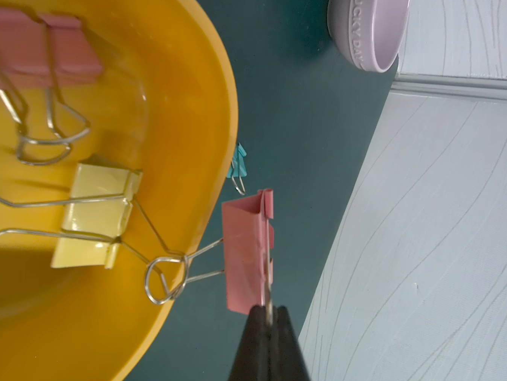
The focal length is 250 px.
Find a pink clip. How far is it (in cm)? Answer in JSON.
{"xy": [244, 245], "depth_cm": 9.7}
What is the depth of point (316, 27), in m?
0.280
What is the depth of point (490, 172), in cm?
48.6
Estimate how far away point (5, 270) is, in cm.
12.0
